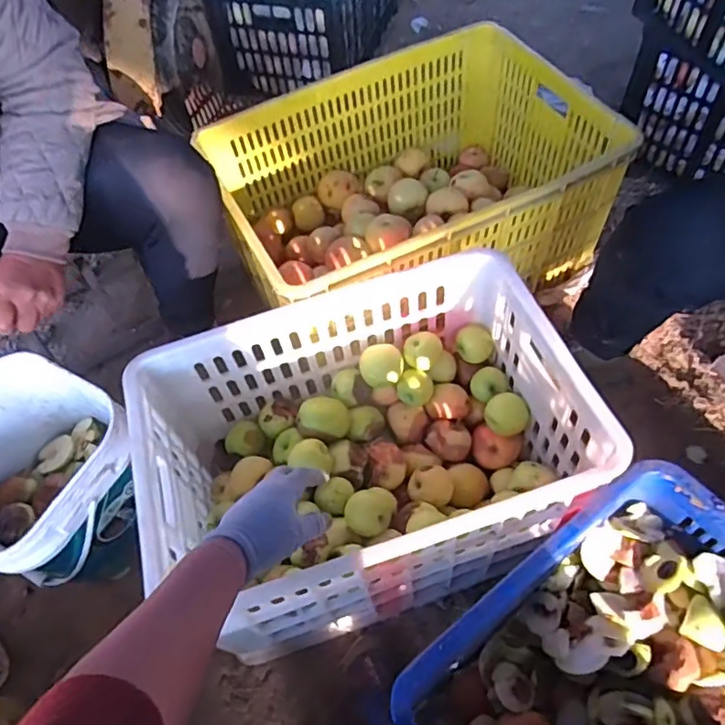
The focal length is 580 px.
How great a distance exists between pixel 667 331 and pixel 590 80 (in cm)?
81.0

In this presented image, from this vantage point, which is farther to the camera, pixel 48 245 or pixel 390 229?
pixel 390 229

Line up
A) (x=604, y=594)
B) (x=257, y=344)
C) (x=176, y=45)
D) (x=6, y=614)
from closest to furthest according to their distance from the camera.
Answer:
(x=604, y=594) < (x=257, y=344) < (x=6, y=614) < (x=176, y=45)

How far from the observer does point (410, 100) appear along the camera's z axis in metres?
1.10

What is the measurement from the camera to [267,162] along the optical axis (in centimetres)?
108.4

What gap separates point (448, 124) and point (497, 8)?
71.2cm

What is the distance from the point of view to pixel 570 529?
2.101 feet

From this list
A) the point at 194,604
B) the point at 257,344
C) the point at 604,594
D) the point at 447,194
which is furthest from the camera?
the point at 447,194

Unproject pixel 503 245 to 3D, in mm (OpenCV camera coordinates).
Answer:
(222, -185, 921)

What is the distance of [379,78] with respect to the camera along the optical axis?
104.6cm

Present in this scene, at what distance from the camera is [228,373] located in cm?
83.4

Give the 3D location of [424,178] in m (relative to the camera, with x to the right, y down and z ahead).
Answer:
(0.125, -0.370, 1.174)

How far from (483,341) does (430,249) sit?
169 mm

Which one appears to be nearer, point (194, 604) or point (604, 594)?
point (194, 604)

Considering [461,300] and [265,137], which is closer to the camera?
[461,300]

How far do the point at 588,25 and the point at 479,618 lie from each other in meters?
1.51

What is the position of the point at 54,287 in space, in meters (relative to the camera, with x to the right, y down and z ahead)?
(-0.389, -0.094, 0.734)

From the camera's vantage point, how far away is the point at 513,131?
3.835 feet

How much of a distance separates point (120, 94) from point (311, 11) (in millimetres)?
446

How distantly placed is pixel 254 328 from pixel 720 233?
56.2 centimetres

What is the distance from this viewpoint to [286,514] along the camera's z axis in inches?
21.43

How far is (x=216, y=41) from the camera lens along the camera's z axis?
4.670ft

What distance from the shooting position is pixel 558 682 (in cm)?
68.3
